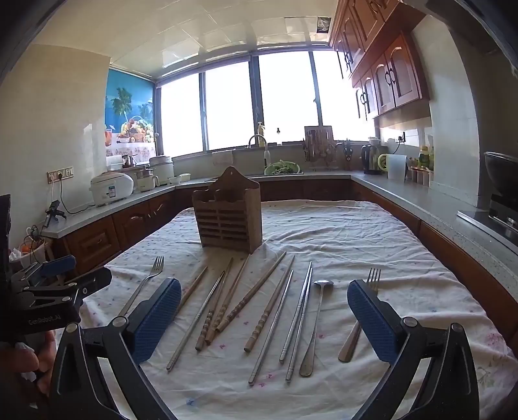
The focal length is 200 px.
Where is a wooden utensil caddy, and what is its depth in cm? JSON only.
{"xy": [227, 209], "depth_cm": 41.8}
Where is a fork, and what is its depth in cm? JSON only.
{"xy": [346, 353], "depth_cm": 17.0}
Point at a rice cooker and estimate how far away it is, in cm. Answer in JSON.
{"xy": [110, 187], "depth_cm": 109.1}
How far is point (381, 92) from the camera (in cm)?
101.3
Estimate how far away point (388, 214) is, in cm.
56.6
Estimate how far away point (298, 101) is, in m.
1.865
